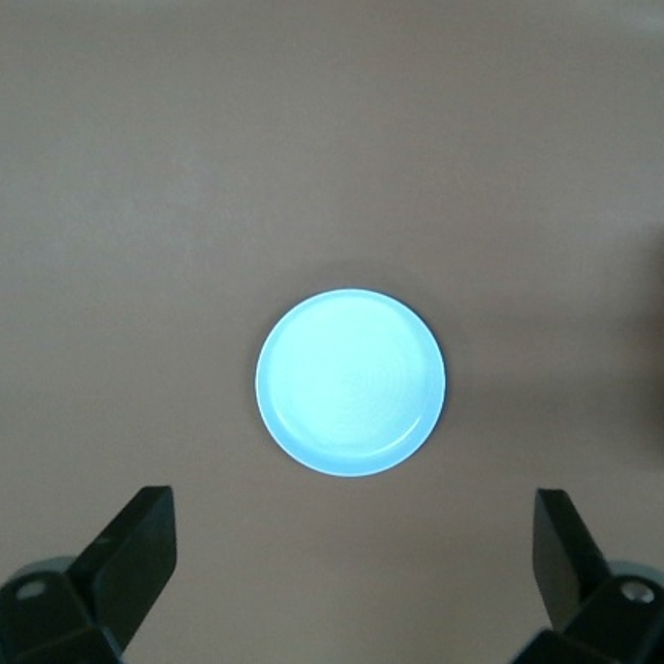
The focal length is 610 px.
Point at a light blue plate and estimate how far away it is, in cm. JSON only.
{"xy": [350, 384], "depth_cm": 61.3}
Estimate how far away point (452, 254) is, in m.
0.615
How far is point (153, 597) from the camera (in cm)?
13.7
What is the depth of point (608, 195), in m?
0.618
